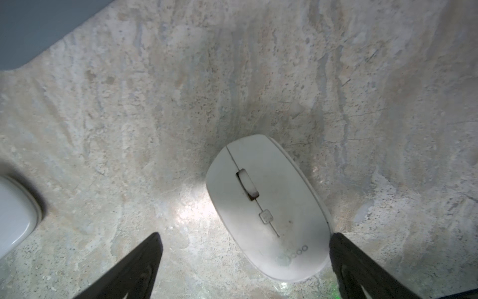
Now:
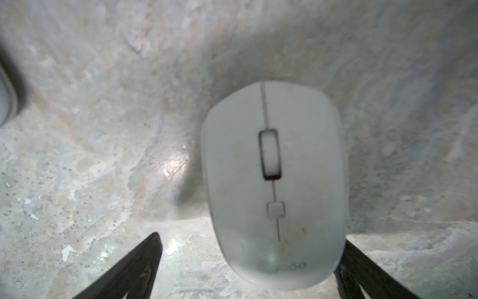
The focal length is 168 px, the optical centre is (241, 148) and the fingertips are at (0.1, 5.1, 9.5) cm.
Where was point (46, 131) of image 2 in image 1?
[58, 227]
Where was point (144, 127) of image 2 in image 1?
[113, 213]
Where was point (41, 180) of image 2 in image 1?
[57, 260]
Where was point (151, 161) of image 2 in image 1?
[122, 233]
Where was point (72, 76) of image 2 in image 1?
[70, 193]
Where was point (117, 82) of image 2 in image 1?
[94, 191]
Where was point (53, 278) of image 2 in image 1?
out of view
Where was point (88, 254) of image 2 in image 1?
out of view
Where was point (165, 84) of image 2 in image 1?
[120, 186]
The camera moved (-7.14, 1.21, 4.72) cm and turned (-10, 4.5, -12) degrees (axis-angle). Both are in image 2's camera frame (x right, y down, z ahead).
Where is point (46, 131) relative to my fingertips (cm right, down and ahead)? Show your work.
Match in image 1: (58, 227)
Lens distortion: small, but non-square pixels can throw off triangulation
Depth ≈ 9.1 cm
Right of the camera = (x − centre x) × depth ÷ focal length = (46 − 241) × 9.1 ÷ 168 = -10.6 cm
Down from the camera = (y − centre y) × depth ÷ focal length = (131 − 148) × 9.1 ÷ 168 = -0.9 cm
Offset = (right, down, depth) − fingertips = (-10.6, -0.9, 9.1) − (0.1, 5.1, 9.5) = (-10.7, -6.0, -0.4) cm
Is that point where the fingertips would close? no
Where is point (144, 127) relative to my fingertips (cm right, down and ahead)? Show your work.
Match in image 1: (113, 213)
Lens distortion: small
Without the rotation = (113, 213) rotated by (10, -4.5, 12) degrees = (88, 155)
Shift in x = 88 − 144 = -56 px
Pixels from centre = 88 − 241 = -153 px
Depth = (focal length × move right − pixels from centre × move ahead) ÷ shift = (168 × (-7.14) − (-153) × 4.72) ÷ (-56) = (-1199.52 − (-722.16)) ÷ (-56) = -477.36 ÷ (-56) = 8.5 cm
Right of the camera = (x − centre x) × depth ÷ focal length = (144 − 241) × 8.5 ÷ 168 = -4.9 cm
Down from the camera = (y − centre y) × depth ÷ focal length = (127 − 148) × 8.5 ÷ 168 = -1.1 cm
Offset = (right, down, depth) − fingertips = (-4.9, -1.1, 8.5) − (0.1, 5.1, 9.5) = (-5.0, -6.2, -1.0) cm
Is that point where the fingertips would close? no
